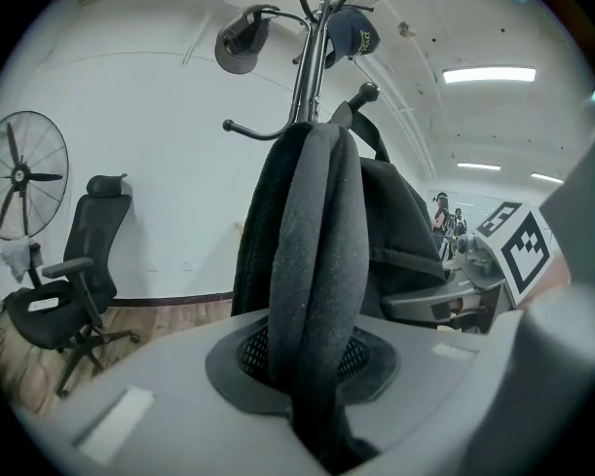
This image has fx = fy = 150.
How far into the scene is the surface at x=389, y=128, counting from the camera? 2.097 m
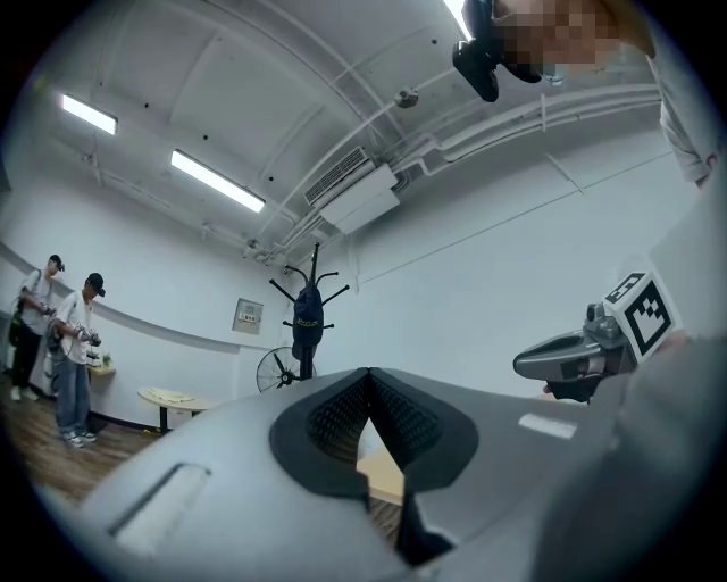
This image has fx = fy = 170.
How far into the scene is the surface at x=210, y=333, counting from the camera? 1.905 m
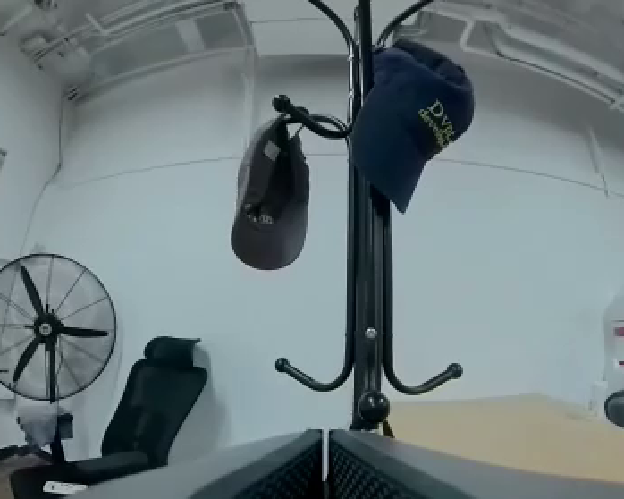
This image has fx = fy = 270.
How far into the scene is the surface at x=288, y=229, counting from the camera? 0.477 m
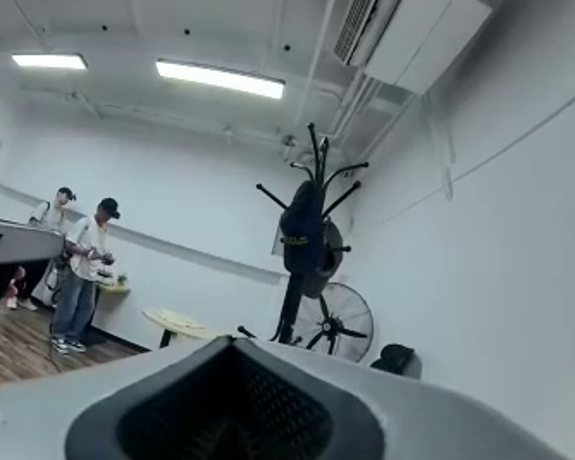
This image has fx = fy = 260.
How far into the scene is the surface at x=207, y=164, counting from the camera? 3.186 m
